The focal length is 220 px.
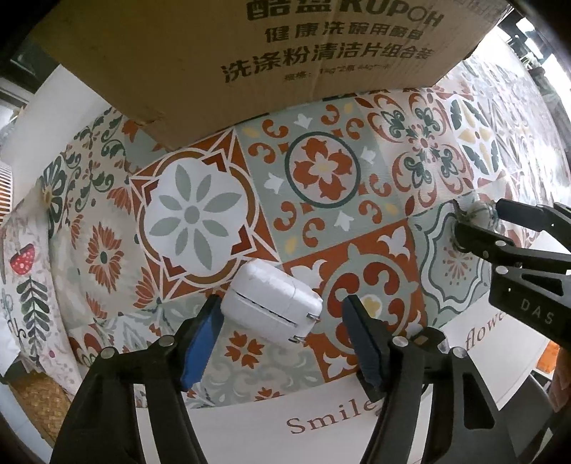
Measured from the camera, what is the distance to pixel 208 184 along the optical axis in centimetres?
13.8

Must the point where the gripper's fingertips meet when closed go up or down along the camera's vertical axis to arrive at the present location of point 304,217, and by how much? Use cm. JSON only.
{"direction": "up", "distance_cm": 5.1}

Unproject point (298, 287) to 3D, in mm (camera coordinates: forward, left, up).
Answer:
(105, -8, -22)

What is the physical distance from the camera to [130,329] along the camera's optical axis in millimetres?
140

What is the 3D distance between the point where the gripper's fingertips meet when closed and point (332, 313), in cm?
3.8

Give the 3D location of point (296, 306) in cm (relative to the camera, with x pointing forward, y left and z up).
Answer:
(9.6, -0.6, -2.8)

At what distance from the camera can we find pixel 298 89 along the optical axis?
0.368ft

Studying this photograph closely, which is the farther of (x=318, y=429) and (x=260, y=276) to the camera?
(x=318, y=429)

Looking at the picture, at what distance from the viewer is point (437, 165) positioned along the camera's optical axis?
0.14m

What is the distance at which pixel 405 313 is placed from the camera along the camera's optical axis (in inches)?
5.61

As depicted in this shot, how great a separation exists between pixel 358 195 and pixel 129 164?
0.18 meters

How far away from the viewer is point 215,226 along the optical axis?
0.14 meters

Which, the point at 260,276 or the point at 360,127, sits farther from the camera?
the point at 360,127

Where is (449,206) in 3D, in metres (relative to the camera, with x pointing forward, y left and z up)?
(0.140, -0.136, 0.030)

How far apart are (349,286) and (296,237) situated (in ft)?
0.16

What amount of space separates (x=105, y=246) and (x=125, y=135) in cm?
9.6

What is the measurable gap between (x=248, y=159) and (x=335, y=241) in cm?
7.9

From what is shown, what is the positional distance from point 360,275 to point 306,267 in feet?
0.12

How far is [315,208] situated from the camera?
0.14 meters

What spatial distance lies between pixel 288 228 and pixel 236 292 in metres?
0.06

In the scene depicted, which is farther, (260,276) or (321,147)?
(321,147)

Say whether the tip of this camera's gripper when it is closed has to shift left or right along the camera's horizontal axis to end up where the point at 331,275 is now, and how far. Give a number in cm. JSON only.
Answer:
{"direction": "right", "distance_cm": 3.2}

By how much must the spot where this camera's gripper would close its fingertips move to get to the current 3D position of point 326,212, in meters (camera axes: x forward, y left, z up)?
(0.009, -0.028, 0.054)

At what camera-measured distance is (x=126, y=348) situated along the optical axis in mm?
141

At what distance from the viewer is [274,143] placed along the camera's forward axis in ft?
0.45
